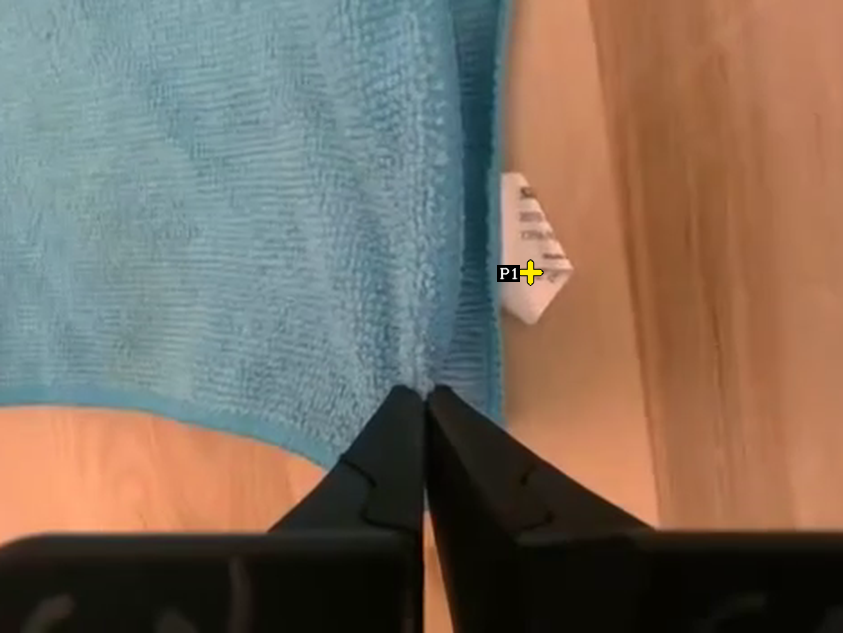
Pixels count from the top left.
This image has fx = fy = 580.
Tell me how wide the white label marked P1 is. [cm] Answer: 1.3
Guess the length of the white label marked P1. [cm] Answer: 2.7
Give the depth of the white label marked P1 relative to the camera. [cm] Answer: 12.8
